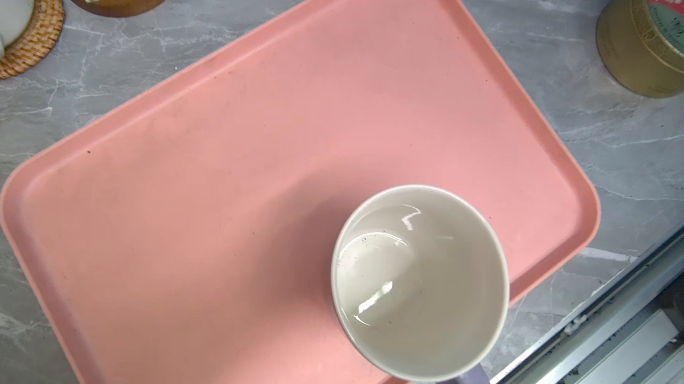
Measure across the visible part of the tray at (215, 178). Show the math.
Actual size: about 38.3 cm
Edge pixels: (75, 372), (534, 104)
Apparent size = sqrt((534 - 75)^2 + (372 - 104)^2) = 532 px
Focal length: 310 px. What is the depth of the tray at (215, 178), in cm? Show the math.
Distance = focal length * actual size / apparent size = 310 * 38.3 / 532 = 22.3 cm
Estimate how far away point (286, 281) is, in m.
0.23
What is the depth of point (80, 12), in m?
0.26
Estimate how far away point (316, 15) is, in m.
0.26
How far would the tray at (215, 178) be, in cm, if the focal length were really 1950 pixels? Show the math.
Distance = focal length * actual size / apparent size = 1950 * 38.3 / 532 = 140.4 cm
